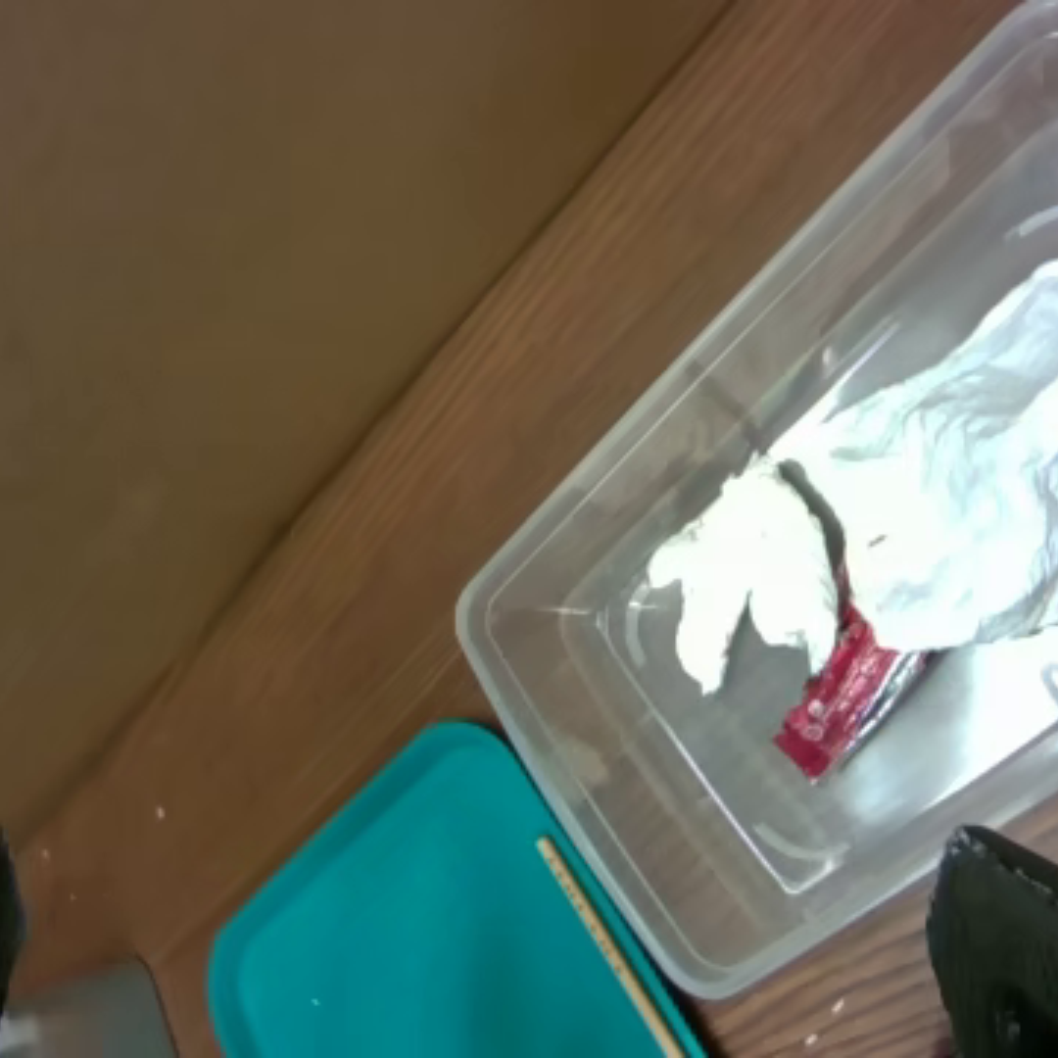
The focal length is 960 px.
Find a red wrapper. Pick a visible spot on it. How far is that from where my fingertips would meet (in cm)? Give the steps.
Where the fingertips would meet: at (468, 875), depth ≈ 9.5 cm
Red wrapper: at (868, 674), depth ≈ 37.3 cm
Forward = object depth - fingertip depth = 37.3 - 9.5 = 27.8 cm
Right of the fingertips ≈ 15.6 cm
Down from the fingertips ≈ 2.4 cm
Distance = √(forward² + right² + down²) = √(27.8² + 15.6² + 2.4²) = 32.0 cm
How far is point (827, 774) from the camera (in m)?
0.378
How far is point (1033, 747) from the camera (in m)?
0.364
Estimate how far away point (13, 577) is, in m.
0.546
